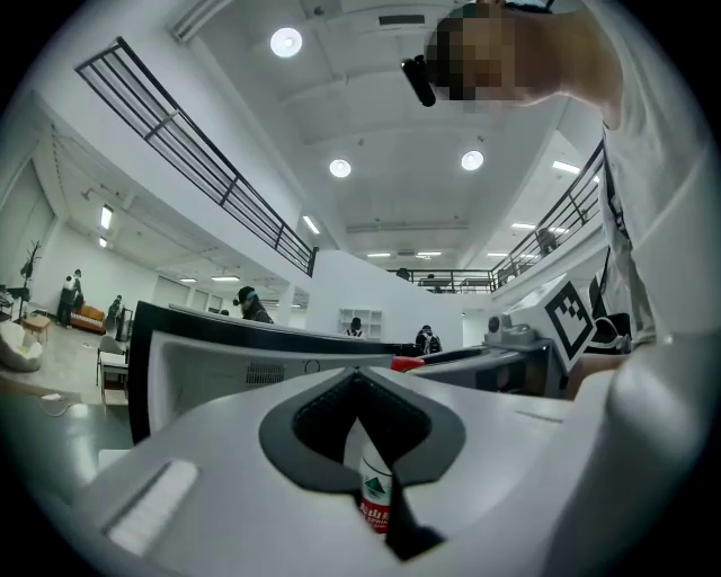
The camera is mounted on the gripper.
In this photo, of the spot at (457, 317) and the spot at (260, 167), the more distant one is the spot at (457, 317).
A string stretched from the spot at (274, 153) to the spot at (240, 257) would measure 2.7 m.
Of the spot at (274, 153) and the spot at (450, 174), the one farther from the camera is the spot at (450, 174).
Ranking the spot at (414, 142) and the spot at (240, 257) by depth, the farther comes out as the spot at (414, 142).
